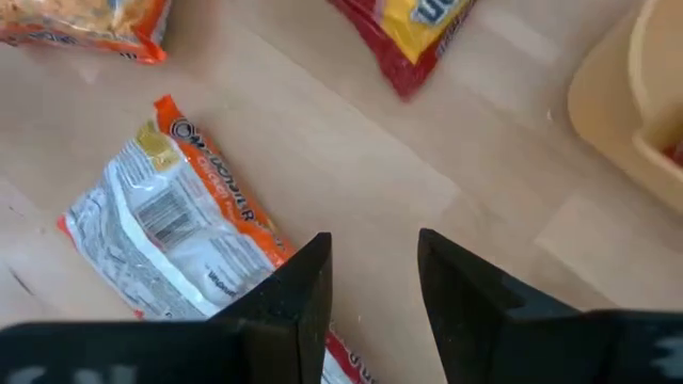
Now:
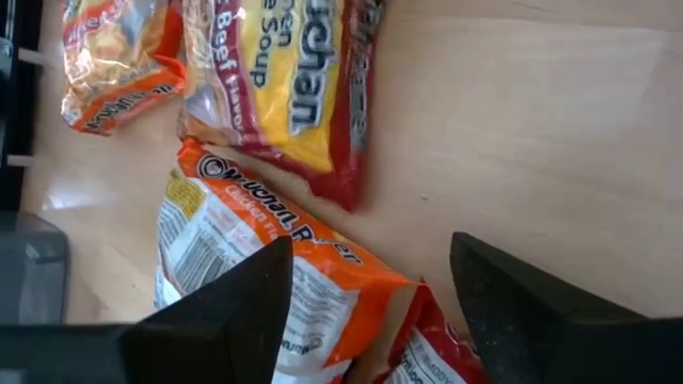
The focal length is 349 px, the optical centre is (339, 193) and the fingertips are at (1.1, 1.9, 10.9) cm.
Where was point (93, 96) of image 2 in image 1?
[36, 22]
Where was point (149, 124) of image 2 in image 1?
[78, 59]
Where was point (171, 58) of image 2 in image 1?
[148, 38]
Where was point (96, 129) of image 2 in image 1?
[8, 39]
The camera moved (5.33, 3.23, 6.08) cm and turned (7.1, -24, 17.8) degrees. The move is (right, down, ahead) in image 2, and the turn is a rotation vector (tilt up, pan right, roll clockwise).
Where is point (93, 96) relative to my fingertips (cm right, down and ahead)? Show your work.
Same point in image 1: (36, 22)
Lens distortion: small
Without the rotation = (36, 22) rotated by (-7.1, 24, -17.8) degrees = (216, 159)
Parallax in x = 216 − 93 = 123 px
Pixels from centre = 216 − 339 = -123 px
Depth = (focal length × move right − pixels from centre × move ahead) ÷ parallax = (349 × 5.33 − (-123) × 6.08) ÷ 123 = (1860.17 − (-747.84)) ÷ 123 = 2608.01 ÷ 123 = 21.2 cm
Right of the camera ≈ -15.2 cm
Down from the camera ≈ -6.0 cm
Offset = (right, down, depth) − fingertips = (-15.2, -6.0, 21.2) − (1.1, 1.9, 10.9) = (-16.3, -7.9, 10.3) cm
Between the fingers? no
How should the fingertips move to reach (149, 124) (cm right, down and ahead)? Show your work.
Same point in image 1: (78, 59)
Lens distortion: small
Without the rotation = (78, 59) rotated by (-7.1, 24, -17.8) degrees = (246, 174)
Parallax in x = 246 − 149 = 97 px
Pixels from centre = 246 − 339 = -93 px
Depth = (focal length × move right − pixels from centre × move ahead) ÷ parallax = (349 × 5.33 − (-93) × 6.08) ÷ 97 = (1860.17 − (-565.44)) ÷ 97 = 2425.61 ÷ 97 = 25.0 cm
Right of the camera ≈ -13.8 cm
Down from the camera ≈ -5.0 cm
Offset = (right, down, depth) − fingertips = (-13.8, -5.0, 25.0) − (1.1, 1.9, 10.9) = (-14.9, -6.9, 14.1) cm
Between the fingers? no
